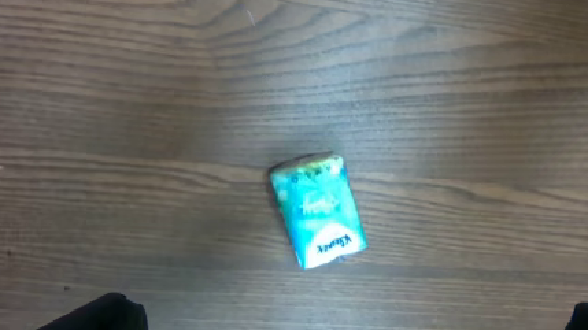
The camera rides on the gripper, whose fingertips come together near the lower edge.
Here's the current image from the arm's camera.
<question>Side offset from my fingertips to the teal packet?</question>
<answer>left: 2.8 centimeters</answer>
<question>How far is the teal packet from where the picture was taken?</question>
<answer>31.0 centimeters</answer>
